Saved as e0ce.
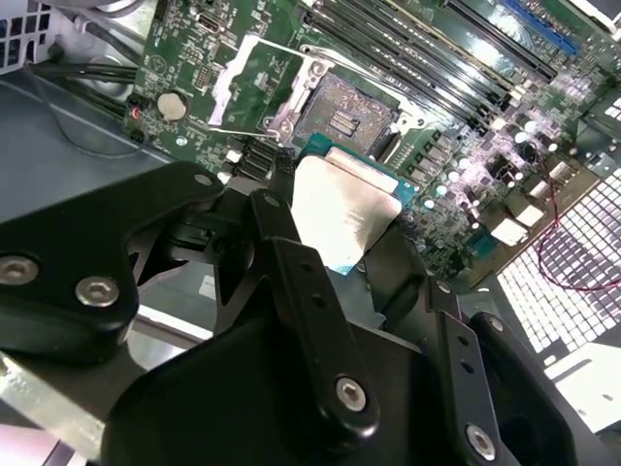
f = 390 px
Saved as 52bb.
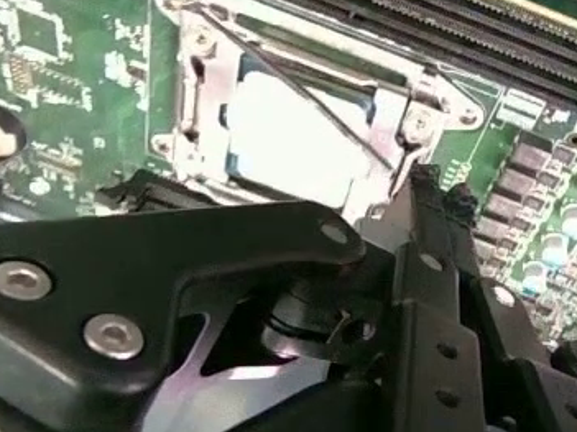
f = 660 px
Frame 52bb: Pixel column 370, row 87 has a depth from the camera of 7.5 inches.
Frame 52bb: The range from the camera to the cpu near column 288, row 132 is 8.2 inches.
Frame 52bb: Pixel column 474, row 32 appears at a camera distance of 6.7 inches.
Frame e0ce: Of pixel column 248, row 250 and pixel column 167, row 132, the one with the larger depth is pixel column 167, row 132.
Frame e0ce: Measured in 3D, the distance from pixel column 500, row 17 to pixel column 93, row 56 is 10.9 inches.
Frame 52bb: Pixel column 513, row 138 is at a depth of 7.5 inches.
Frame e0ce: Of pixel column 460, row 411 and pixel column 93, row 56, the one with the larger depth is pixel column 93, row 56.
